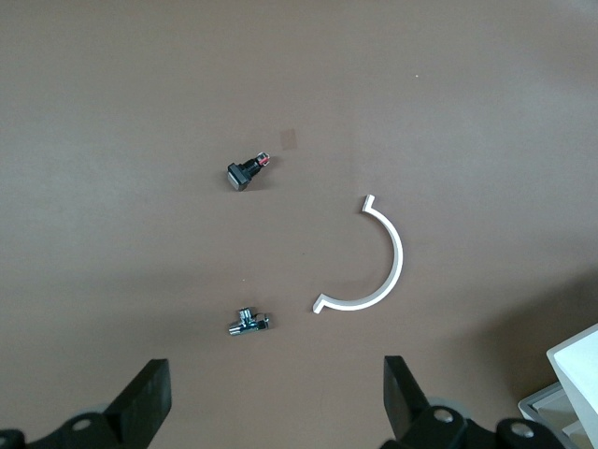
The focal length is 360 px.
### How far from the camera would you say point (298, 37) is in cm?
54.3

### Looking at this photo, what's the depth of point (437, 75) in cm?
54.9

### Distance from point (437, 75) to point (186, 208) in cm?
43.5

### Quick one: depth of point (246, 134) in cm?
55.0

### I'm wondering how far point (365, 153) is from point (298, 37). I need it in cm.
20.2

### Point (306, 138) — depth in cm?
55.2

